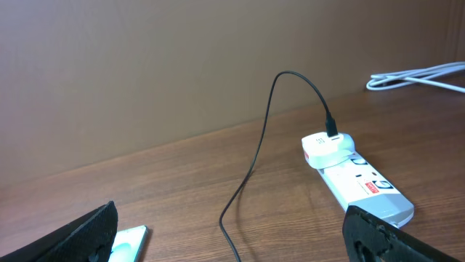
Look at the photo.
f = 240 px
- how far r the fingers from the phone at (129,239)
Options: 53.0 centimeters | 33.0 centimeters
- 33.0 centimeters
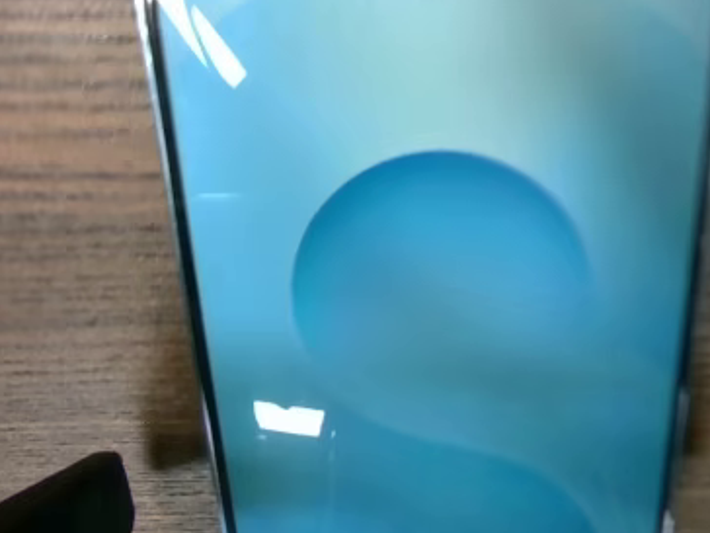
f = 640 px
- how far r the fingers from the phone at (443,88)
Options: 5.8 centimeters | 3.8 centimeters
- 5.8 centimeters
